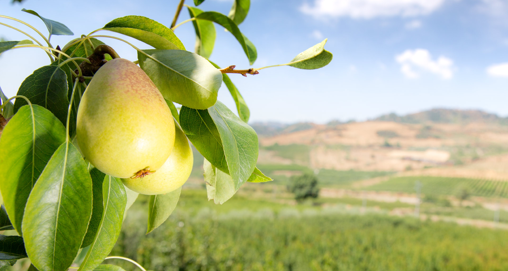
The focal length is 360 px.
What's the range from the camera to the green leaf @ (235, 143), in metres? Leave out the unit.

0.281

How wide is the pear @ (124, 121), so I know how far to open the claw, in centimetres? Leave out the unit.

6.3

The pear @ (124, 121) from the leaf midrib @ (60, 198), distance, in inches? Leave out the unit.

2.3

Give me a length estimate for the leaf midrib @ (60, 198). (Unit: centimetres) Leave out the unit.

7.9

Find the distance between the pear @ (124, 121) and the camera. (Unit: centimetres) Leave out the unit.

23.5

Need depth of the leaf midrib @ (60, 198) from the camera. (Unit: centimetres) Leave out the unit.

22.0

